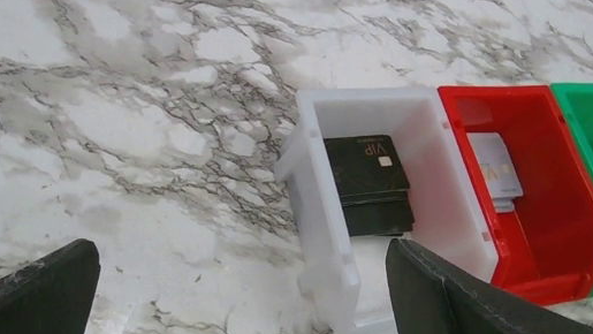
- measured fingertip distance to the white bin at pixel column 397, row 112 (cm): 28.1
